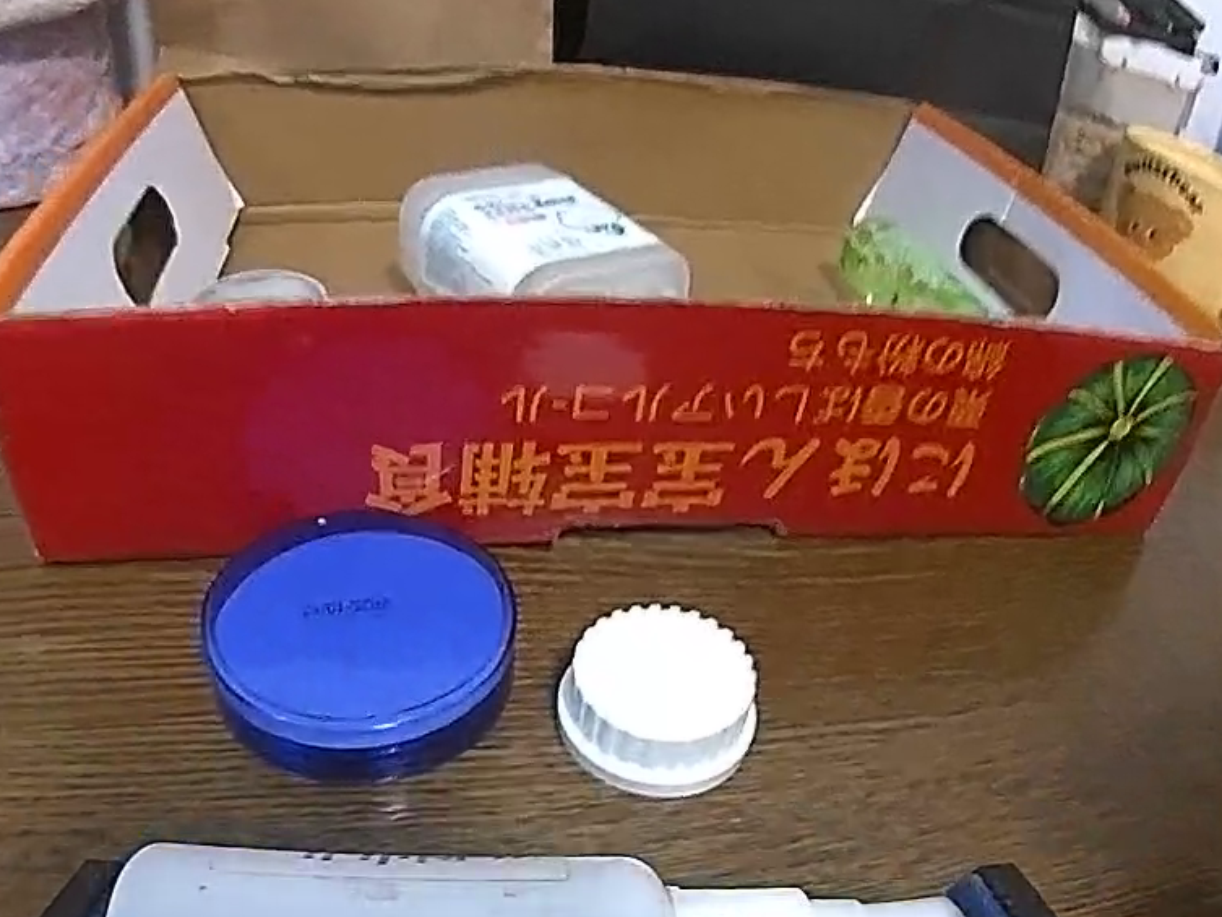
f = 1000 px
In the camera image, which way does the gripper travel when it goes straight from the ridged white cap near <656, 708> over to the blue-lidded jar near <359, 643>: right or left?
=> Left.
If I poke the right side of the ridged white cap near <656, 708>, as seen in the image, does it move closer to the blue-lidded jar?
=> Yes.
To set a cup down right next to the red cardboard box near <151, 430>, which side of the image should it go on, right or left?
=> Left.
